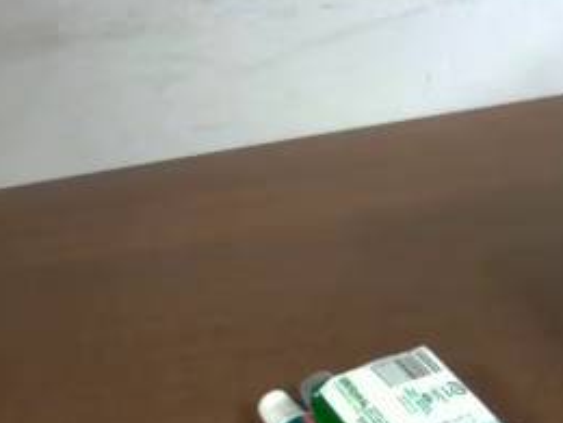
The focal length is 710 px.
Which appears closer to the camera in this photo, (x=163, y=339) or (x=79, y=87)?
(x=163, y=339)

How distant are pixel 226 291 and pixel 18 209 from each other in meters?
0.248

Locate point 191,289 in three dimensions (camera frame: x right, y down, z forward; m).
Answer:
(-0.058, 0.050, 0.443)

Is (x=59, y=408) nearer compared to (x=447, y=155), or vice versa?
(x=59, y=408)

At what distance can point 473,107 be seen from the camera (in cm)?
63.2

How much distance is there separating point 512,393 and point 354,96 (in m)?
0.342

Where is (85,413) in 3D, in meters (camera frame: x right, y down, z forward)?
(-0.103, 0.105, 0.352)

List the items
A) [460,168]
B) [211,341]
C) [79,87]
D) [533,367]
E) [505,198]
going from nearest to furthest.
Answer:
1. [533,367]
2. [211,341]
3. [505,198]
4. [460,168]
5. [79,87]

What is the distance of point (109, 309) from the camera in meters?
0.434

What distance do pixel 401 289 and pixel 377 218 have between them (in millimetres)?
86

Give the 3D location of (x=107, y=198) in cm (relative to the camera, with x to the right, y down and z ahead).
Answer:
(-14.6, -1.1, 57.7)

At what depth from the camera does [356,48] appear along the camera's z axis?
60.0cm

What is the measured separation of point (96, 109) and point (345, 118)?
0.215 metres

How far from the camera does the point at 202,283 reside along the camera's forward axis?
44.6 centimetres

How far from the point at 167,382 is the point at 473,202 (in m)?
0.245

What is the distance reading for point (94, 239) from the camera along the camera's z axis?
51.9cm

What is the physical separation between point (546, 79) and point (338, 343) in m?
0.361

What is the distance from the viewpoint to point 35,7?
0.560 meters

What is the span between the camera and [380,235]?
47.0cm

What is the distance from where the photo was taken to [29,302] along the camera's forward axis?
453 millimetres

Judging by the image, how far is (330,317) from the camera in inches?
15.77

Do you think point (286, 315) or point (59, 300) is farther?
point (59, 300)

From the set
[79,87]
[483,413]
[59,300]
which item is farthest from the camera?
[79,87]
